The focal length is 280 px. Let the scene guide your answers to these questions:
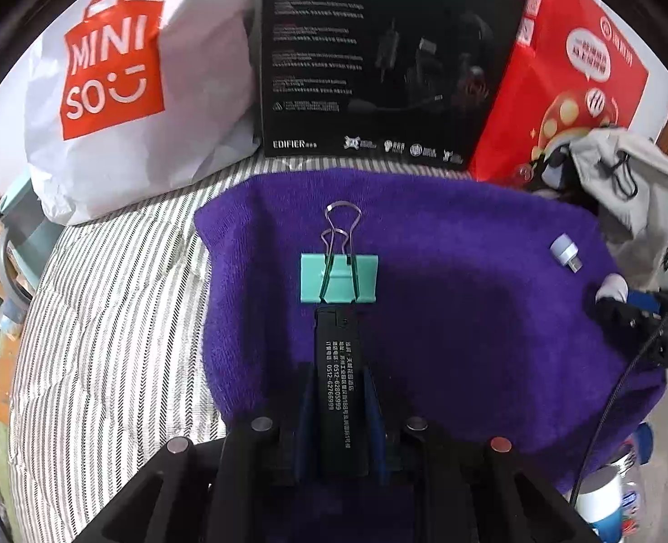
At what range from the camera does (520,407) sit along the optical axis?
0.121 m

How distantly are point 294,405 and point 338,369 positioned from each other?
34mm

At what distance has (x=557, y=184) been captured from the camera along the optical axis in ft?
0.789

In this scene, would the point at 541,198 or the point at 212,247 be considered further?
the point at 541,198

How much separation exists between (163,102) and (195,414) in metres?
0.186

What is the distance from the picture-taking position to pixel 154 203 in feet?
0.677

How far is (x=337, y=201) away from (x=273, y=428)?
0.140 meters

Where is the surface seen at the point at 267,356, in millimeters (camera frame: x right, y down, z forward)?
(-29, 37, 114)

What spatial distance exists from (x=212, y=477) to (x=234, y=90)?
236mm

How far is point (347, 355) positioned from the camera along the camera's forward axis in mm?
119

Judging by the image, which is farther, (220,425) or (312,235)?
(312,235)

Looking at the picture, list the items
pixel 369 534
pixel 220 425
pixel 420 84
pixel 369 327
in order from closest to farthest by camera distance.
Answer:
pixel 369 534, pixel 220 425, pixel 369 327, pixel 420 84

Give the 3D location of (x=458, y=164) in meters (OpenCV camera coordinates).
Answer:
(0.131, -0.117, 0.259)

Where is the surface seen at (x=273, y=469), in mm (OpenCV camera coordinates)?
(-16, 51, 58)

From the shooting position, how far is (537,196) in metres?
0.198

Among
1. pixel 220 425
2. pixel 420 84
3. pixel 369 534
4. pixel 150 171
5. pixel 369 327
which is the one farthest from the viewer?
pixel 420 84

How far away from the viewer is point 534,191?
0.256 m

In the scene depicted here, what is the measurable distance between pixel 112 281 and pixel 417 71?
0.946 ft

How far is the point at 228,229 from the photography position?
0.469 feet

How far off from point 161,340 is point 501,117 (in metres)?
0.330

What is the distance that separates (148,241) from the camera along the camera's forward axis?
0.180 meters

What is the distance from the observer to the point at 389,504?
9.0cm

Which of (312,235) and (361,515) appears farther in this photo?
(312,235)
